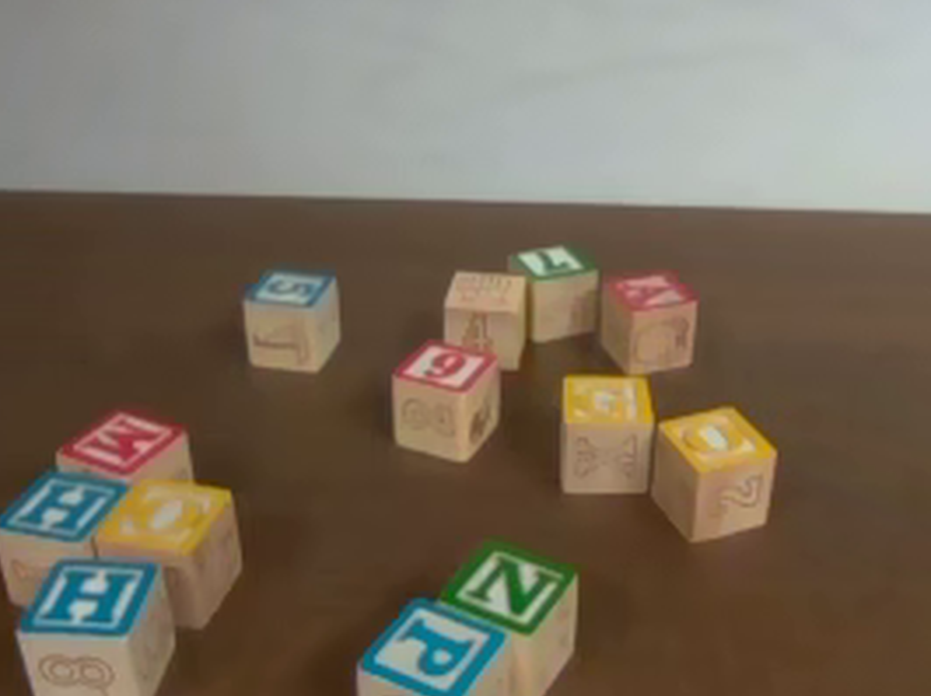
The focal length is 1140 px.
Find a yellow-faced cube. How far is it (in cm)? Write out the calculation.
Location: (719, 456)
Edges: (651, 489), (773, 459)
Size in pixels = √((773 - 651)² + (489 - 459)²) = 126 px
Real size ≈ 4.4 cm
Distance from the camera = focal length · real size / size in pixels = 1140 · 4.4 / 126 = 39.8 cm
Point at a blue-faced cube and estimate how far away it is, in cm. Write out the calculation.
Location: (96, 634)
Edges: (19, 638), (173, 638)
Size in pixels = 173 - 19 = 154 px
Real size ≈ 3.9 cm
Distance from the camera = focal length · real size / size in pixels = 1140 · 3.9 / 154 = 28.9 cm
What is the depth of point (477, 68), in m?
0.597
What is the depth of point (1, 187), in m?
0.628
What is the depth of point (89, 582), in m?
0.310
